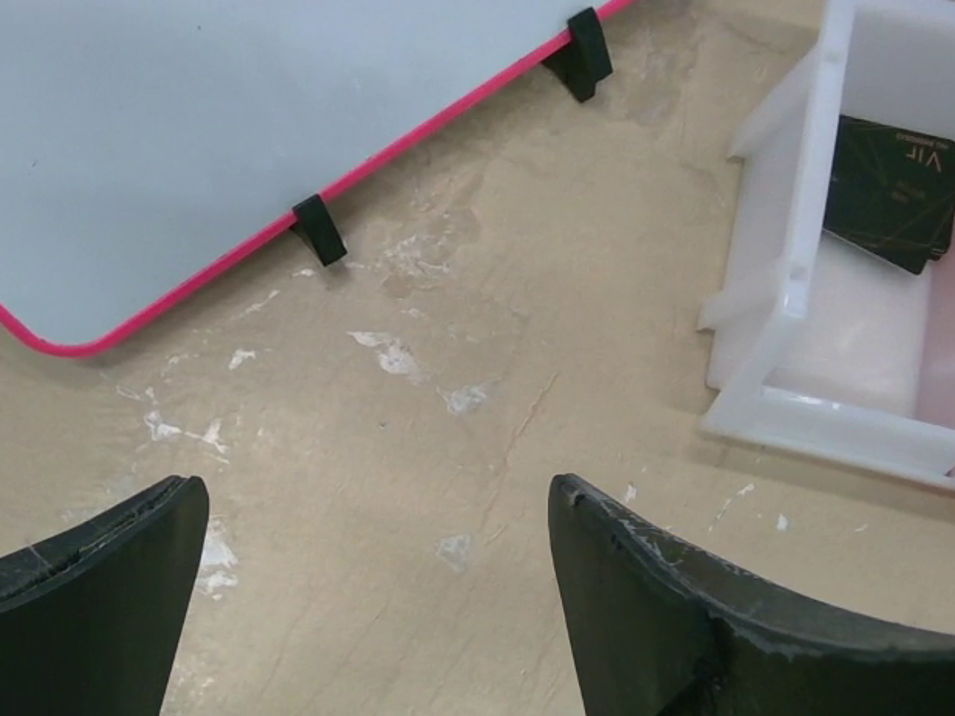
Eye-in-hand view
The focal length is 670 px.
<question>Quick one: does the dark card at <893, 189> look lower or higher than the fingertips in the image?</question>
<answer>higher</answer>
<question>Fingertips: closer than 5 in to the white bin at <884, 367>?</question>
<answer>no</answer>
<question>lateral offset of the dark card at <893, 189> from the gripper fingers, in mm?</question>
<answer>right: 239 mm</answer>
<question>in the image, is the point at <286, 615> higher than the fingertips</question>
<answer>no</answer>
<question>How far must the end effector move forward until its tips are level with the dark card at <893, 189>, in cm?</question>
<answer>19.6 cm</answer>
